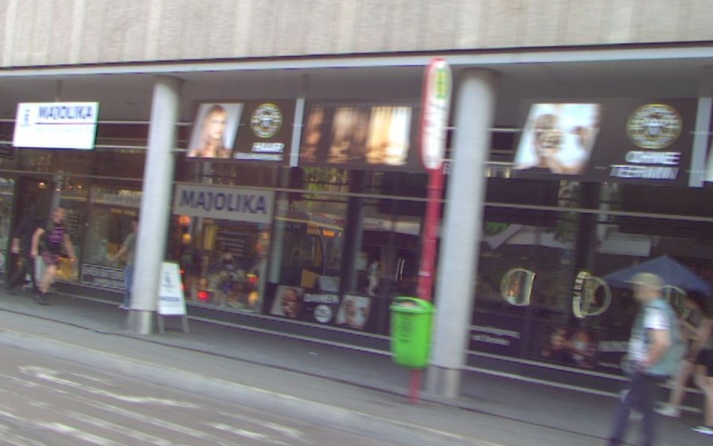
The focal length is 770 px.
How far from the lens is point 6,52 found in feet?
43.9

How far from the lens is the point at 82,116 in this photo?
1284 centimetres

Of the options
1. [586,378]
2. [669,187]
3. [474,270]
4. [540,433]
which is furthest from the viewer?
[586,378]

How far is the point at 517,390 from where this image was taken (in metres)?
10.5

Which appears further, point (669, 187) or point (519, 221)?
point (519, 221)

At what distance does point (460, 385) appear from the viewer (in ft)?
29.6

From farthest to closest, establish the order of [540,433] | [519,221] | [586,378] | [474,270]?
[519,221]
[586,378]
[474,270]
[540,433]

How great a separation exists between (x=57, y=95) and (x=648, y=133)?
31.9ft

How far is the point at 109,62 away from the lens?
12105 mm

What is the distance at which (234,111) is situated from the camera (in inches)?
441

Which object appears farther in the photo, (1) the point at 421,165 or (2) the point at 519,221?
(2) the point at 519,221

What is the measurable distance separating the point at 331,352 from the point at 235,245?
10.7m

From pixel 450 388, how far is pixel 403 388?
0.75 metres

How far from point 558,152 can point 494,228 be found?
10.1 meters

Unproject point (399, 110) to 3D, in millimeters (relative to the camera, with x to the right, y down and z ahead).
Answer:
(550, -1360, 9850)

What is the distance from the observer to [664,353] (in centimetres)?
641

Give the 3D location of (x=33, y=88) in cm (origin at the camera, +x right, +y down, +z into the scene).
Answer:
(-593, -234, 1425)

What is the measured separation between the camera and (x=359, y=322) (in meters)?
13.4

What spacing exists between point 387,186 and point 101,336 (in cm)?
786

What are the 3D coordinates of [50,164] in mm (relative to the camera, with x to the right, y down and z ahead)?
(-8768, -1584, 22081)

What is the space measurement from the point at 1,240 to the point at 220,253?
601 centimetres

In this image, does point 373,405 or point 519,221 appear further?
point 519,221

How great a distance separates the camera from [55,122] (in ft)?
43.3
